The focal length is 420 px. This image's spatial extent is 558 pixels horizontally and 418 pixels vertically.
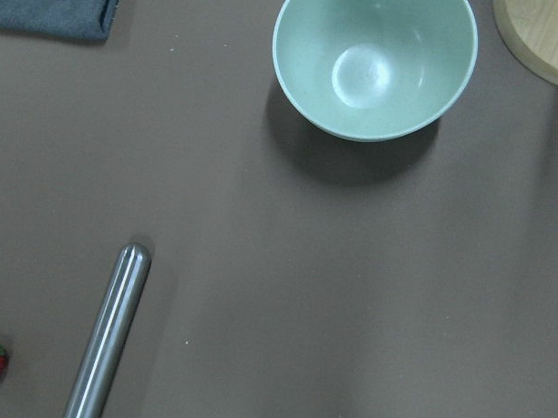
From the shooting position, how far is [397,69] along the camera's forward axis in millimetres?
325

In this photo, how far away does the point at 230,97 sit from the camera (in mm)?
347

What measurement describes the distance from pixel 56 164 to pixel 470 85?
1.125 ft

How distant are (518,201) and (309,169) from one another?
155mm

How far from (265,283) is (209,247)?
5.3 cm

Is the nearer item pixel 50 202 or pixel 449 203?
pixel 449 203

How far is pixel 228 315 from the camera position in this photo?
0.326 metres

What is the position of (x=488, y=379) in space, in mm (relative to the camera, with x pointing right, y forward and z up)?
(147, 296, -120)

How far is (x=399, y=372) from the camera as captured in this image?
0.998ft

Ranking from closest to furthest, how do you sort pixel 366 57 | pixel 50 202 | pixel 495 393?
pixel 495 393, pixel 366 57, pixel 50 202

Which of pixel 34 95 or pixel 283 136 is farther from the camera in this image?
pixel 34 95

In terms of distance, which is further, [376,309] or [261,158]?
[261,158]

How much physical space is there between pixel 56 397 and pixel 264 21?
34.8cm

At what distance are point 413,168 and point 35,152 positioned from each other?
31.6 cm

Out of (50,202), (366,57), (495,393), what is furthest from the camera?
(50,202)

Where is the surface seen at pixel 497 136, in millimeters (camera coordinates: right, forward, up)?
(164, 315, 55)

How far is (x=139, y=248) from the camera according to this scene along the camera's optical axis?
1.075 ft

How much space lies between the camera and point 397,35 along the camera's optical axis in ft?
1.062

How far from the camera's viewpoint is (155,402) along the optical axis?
0.325m

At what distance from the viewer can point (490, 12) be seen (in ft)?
1.075

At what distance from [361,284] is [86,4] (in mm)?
329

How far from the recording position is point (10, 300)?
351 millimetres

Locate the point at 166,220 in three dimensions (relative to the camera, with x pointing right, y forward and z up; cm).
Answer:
(-9.1, 34.2, -1.0)
